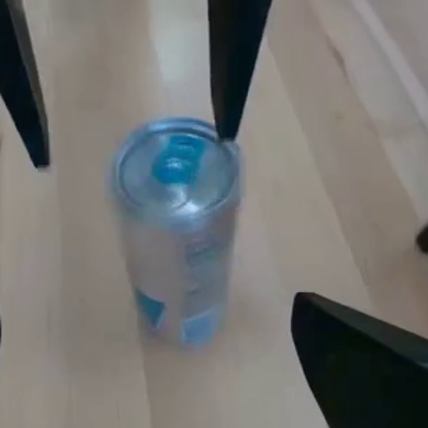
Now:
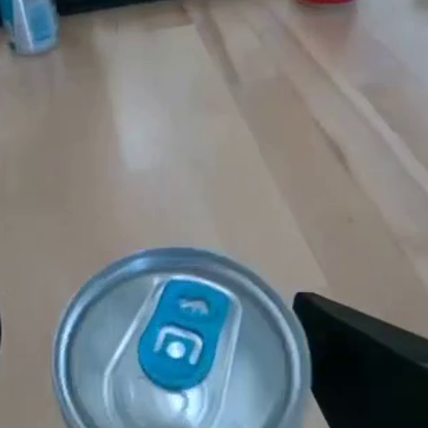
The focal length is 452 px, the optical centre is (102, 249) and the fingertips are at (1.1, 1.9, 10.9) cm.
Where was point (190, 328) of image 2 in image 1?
[183, 157]
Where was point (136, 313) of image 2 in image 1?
[153, 154]
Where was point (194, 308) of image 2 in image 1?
[186, 148]
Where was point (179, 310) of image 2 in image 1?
[177, 150]
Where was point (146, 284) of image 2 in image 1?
[158, 140]
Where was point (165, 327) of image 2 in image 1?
[169, 158]
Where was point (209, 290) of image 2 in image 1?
[195, 139]
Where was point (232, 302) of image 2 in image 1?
[206, 143]
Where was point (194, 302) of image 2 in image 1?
[186, 146]
